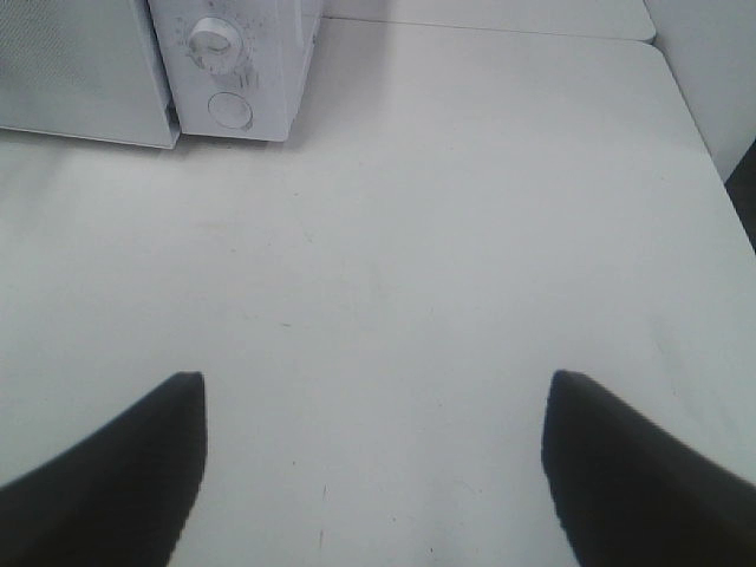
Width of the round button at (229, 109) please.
I'd say 3.7 centimeters.

